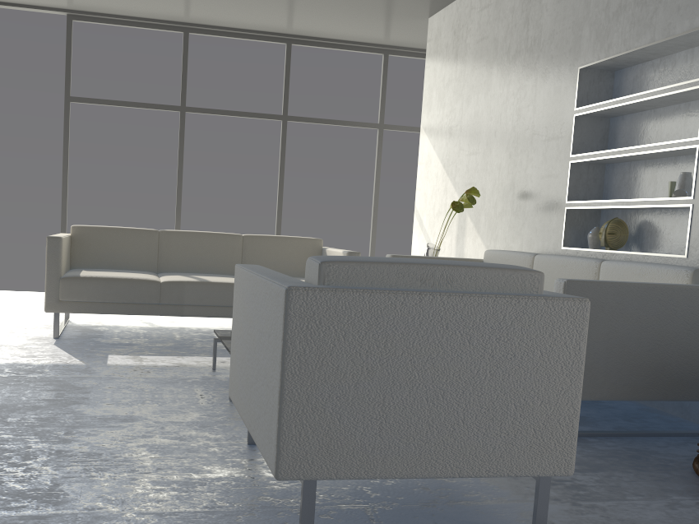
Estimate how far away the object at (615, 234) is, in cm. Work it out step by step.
Edge pixels: (614, 217), (614, 250)
Physical size: about 16.9 cm
Size in pixels = 250 - 217 = 33 px
Focal length: about 730 px
Depth = focal length * physical size / size in pixels = 730 * 16.9 / 33 = 373.8 cm
